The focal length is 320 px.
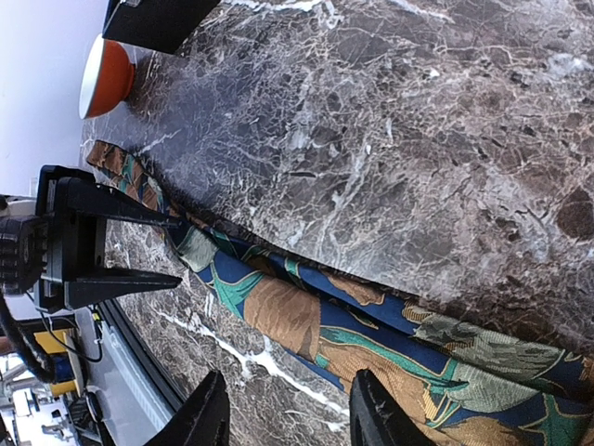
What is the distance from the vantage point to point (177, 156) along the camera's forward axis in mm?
257

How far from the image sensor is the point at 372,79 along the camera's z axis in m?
0.132

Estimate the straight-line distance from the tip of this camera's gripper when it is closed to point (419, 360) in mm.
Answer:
55

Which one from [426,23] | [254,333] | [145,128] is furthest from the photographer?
[145,128]

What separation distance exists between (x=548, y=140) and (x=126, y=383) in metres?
0.537

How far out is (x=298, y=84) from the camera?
0.163m

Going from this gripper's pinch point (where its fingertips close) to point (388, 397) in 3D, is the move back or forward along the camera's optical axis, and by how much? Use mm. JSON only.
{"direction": "back", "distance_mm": 21}

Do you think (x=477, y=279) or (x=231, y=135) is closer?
(x=477, y=279)

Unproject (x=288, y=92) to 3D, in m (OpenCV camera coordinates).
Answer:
(0.000, -0.074, 0.169)

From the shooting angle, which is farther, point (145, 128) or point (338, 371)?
point (145, 128)

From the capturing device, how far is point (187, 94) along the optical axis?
249 mm

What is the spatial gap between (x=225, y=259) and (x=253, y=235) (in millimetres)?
22

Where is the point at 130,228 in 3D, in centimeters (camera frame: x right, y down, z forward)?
(-18.7, 0.5, 34.6)

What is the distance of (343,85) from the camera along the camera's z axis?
14.3 cm

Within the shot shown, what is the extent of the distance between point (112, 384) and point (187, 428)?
1.859 feet

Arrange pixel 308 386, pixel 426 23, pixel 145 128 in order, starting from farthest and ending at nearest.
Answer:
pixel 145 128 > pixel 308 386 > pixel 426 23

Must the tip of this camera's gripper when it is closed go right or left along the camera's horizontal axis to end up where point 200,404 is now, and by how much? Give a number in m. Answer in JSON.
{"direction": "left", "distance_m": 0.023}

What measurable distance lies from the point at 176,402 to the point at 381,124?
1.048 feet

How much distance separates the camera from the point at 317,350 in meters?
0.142

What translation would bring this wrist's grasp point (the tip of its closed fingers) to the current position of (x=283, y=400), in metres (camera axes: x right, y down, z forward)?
(-0.003, 0.057, 0.083)

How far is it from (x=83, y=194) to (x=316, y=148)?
0.145 meters

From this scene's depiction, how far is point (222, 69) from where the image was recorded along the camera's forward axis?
0.696 feet

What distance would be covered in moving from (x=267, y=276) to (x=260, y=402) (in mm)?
97

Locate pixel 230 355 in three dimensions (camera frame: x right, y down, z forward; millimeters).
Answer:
(-41, 94, 211)

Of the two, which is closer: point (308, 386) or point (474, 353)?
point (474, 353)

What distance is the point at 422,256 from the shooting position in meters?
0.120

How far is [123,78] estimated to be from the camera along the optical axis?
33.4 centimetres
